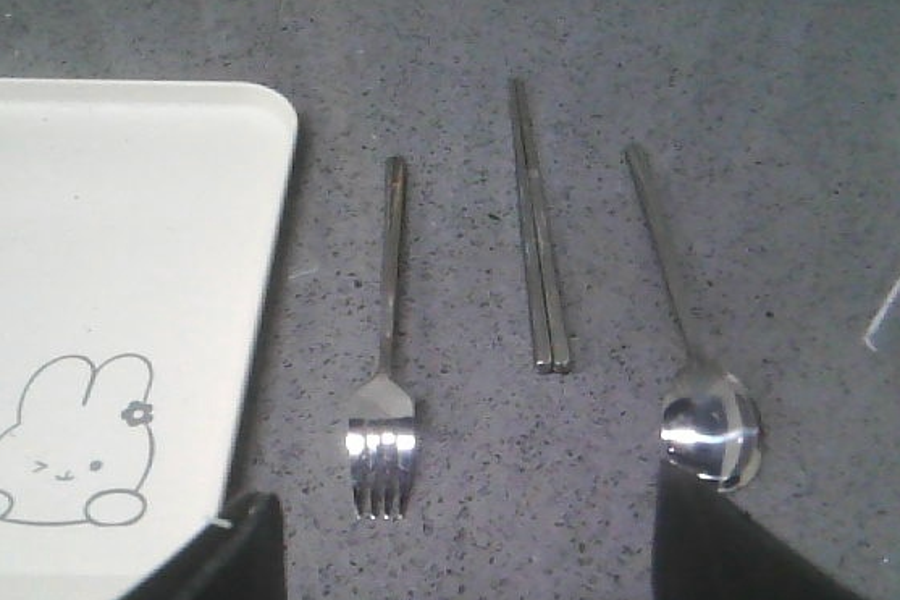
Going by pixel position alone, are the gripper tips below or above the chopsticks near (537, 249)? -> The gripper tips appear below the chopsticks near (537, 249) in the picture.
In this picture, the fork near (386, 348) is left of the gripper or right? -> The answer is left.
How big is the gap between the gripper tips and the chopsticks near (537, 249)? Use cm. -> approx 24.6 cm
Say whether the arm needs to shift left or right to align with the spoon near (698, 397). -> Right, judging by the image.
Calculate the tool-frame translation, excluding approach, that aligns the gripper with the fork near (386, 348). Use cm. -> To line the gripper up with the fork near (386, 348) in its own frame, it should move 3.3 cm to the left and 4.8 cm down.
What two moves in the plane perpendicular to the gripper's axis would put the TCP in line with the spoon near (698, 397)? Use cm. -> It's 8.8 cm to the right and 6.1 cm down in the gripper's frame.
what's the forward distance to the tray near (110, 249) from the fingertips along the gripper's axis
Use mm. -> 240 mm forward.
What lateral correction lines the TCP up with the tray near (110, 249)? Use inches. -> Roughly 6.2 in to the left.
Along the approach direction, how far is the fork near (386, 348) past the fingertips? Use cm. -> Roughly 19.6 cm.
